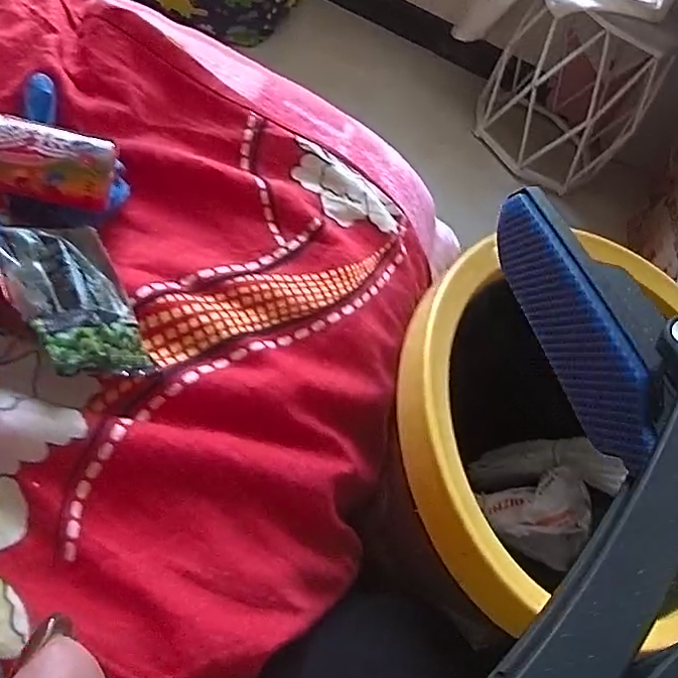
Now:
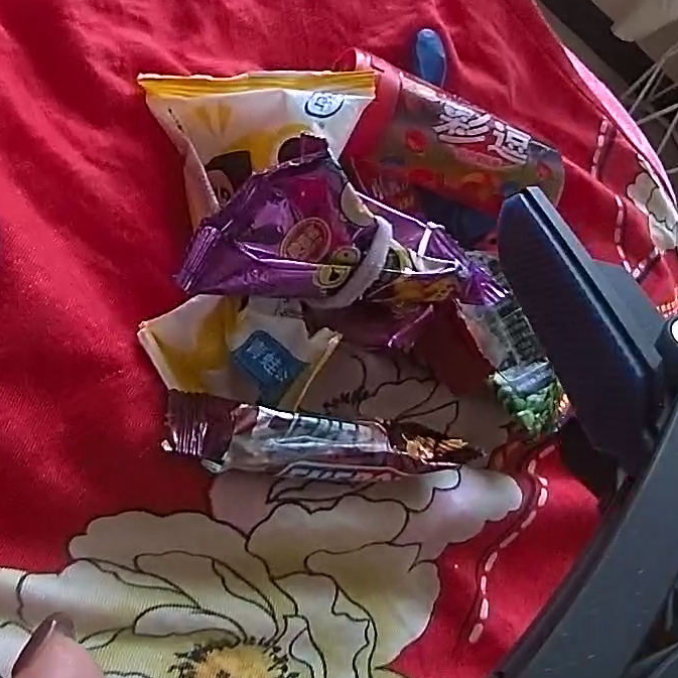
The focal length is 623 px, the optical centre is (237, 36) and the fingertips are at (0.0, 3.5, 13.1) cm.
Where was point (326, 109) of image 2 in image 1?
out of view
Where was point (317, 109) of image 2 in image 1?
out of view
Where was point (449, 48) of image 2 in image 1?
[63, 84]
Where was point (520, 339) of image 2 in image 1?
[63, 291]
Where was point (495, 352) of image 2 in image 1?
[30, 302]
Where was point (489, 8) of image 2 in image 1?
[112, 45]
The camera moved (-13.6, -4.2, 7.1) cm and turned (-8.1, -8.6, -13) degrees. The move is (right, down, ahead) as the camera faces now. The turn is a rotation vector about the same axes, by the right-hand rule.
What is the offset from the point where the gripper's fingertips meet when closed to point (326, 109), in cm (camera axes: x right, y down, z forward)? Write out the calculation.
Match in image 1: out of view, so can't triangulate
Estimated depth ~ 16.7 cm
Right of the camera = (x - centre x) * depth / focal length = (326 - 237) * 16.7 / 623 = 2.4 cm
Down from the camera = (y - centre y) * depth / focal length = (109 - 36) * 16.7 / 623 = 2.0 cm
Offset = (right, down, depth) - fingertips = (2.4, 2.0, 16.7) - (0.0, 3.5, 13.1) = (2.4, -1.5, 3.6) cm
Between the fingers? no
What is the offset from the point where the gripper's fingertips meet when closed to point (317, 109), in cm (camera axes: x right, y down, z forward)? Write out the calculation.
Match in image 1: out of view, so can't triangulate
Estimated depth ~ 16.7 cm
Right of the camera = (x - centre x) * depth / focal length = (317 - 237) * 16.7 / 623 = 2.1 cm
Down from the camera = (y - centre y) * depth / focal length = (109 - 36) * 16.7 / 623 = 2.0 cm
Offset = (right, down, depth) - fingertips = (2.1, 2.0, 16.7) - (0.0, 3.5, 13.1) = (2.1, -1.5, 3.6) cm
Between the fingers? no
